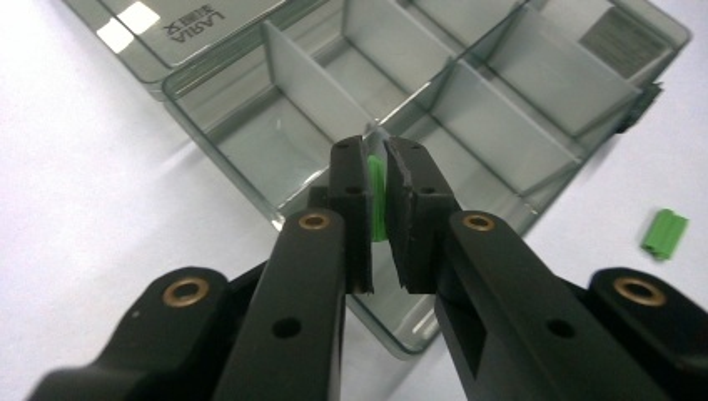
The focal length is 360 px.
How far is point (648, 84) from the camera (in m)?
0.15
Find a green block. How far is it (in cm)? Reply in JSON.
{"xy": [670, 224], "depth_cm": 17.5}
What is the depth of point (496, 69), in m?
0.20
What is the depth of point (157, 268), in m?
0.15
